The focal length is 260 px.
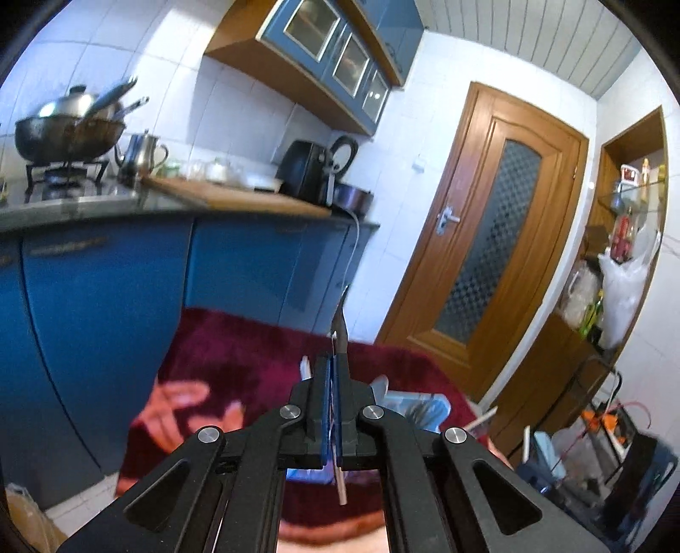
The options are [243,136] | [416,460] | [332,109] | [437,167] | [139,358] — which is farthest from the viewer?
[437,167]

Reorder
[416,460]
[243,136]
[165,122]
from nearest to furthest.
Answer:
1. [416,460]
2. [165,122]
3. [243,136]

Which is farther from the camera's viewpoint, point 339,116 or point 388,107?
point 388,107

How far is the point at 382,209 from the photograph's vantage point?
154.0cm

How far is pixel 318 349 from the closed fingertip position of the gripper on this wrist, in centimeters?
39.0

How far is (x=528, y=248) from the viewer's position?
119.7cm

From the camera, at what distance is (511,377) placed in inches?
50.08

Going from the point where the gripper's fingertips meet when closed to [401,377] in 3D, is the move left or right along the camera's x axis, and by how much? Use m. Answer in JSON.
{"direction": "right", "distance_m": 0.138}

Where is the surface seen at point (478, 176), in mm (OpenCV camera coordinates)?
(825, -652, 1231)

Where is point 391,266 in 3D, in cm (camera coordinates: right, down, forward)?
(35.2, -14.9, 159.4)

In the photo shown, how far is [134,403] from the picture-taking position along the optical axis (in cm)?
49.2

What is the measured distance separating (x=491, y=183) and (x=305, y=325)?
1316mm

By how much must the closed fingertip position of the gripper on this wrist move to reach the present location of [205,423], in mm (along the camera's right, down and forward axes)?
(-161, 131, 141)

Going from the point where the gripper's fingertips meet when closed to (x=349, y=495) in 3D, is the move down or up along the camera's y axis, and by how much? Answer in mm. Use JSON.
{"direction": "down", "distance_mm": 206}

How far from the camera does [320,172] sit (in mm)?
1113

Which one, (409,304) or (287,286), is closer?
(287,286)

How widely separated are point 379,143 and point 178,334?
1555 mm

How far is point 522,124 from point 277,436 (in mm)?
1810

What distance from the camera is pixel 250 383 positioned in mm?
364

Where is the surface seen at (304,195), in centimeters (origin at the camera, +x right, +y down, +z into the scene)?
(-13.3, -43.1, 112.1)

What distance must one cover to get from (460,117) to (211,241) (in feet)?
5.03

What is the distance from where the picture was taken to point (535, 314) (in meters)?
1.24

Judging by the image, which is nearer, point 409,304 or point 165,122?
point 165,122

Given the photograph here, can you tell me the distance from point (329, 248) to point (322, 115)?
0.82 meters

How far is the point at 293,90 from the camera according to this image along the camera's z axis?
3.100 feet

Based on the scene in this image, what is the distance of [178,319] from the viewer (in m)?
0.56

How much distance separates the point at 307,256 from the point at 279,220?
0.934 ft
